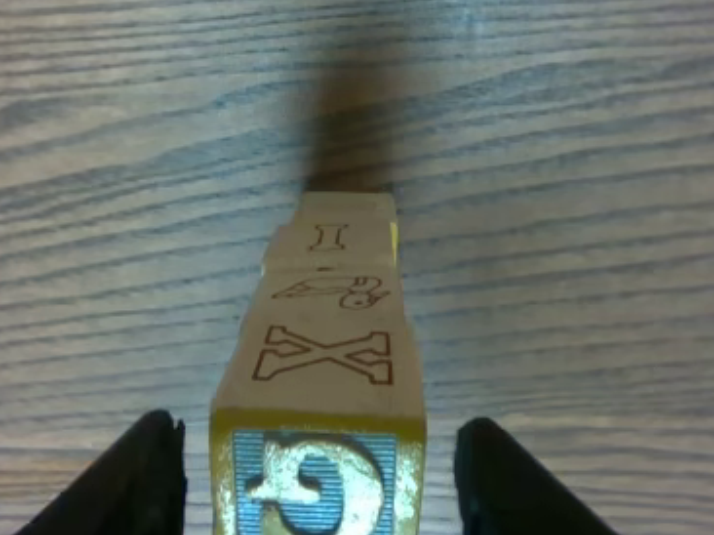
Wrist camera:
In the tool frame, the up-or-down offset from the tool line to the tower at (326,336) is 0.9 cm up.
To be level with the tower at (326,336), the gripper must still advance 1.6 cm.
